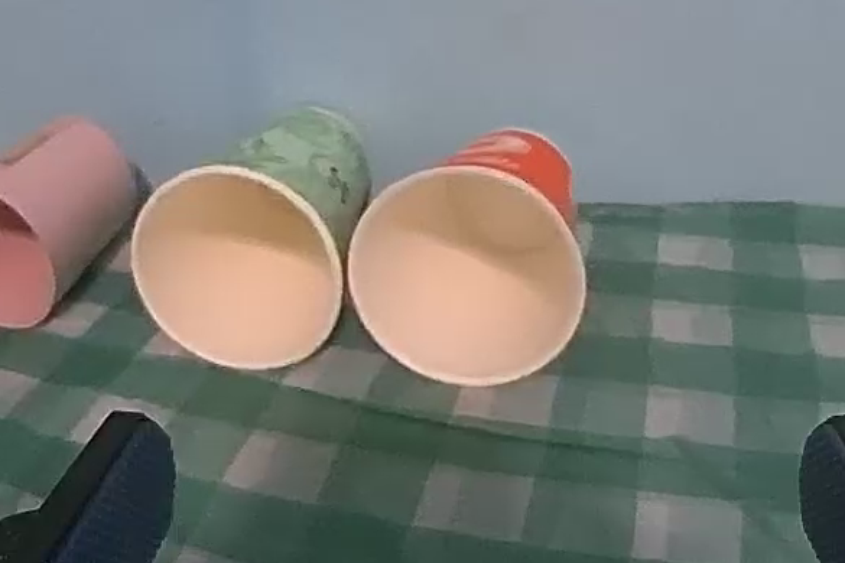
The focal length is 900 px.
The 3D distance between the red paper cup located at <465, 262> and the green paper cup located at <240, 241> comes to 0.10 m.
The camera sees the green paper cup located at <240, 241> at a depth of 0.38 m.
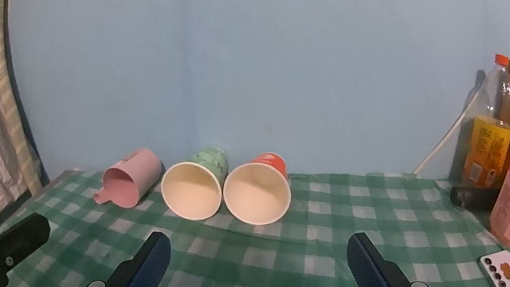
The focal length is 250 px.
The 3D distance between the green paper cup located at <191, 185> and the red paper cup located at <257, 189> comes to 0.10 m.
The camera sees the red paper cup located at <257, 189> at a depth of 0.35 m.
